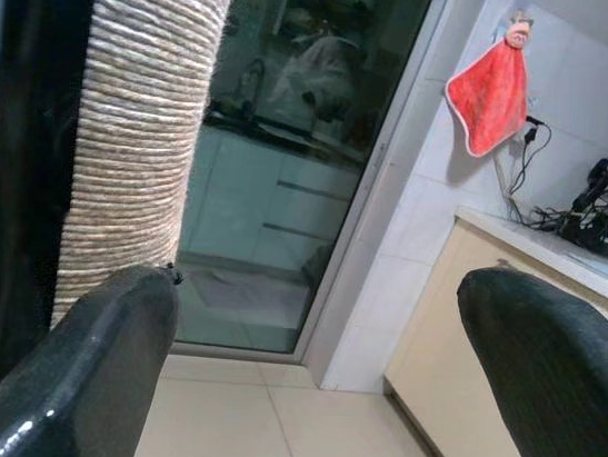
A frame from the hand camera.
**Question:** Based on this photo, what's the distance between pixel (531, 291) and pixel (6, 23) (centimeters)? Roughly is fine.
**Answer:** They're about 10 cm apart.

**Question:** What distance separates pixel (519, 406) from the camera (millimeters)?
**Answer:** Pixel (519, 406) sits about 78 mm away.

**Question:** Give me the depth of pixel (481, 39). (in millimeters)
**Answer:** 1089 mm or so.

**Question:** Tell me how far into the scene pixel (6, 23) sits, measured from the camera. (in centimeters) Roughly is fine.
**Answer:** It's roughly 7 cm from the lens.

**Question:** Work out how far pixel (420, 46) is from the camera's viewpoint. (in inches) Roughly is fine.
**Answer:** Pixel (420, 46) sits about 46 in away.

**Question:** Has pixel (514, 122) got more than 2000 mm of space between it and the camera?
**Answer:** No.

